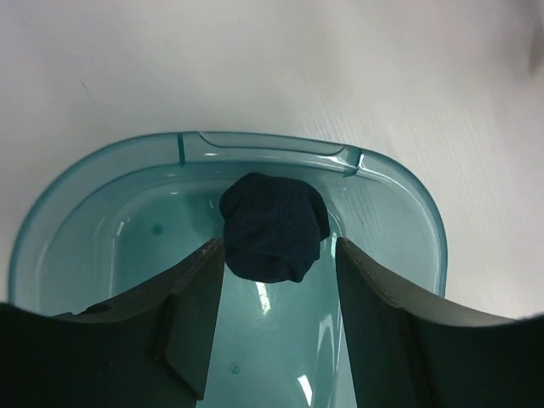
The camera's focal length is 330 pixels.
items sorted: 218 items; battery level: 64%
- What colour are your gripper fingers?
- My gripper fingers are black.
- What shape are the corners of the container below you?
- Rounded
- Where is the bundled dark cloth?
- In the see-through plastic tub
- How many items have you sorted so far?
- I have sorted 218 items so far.
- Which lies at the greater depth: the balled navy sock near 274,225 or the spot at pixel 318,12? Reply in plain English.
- I'd go with the spot at pixel 318,12.
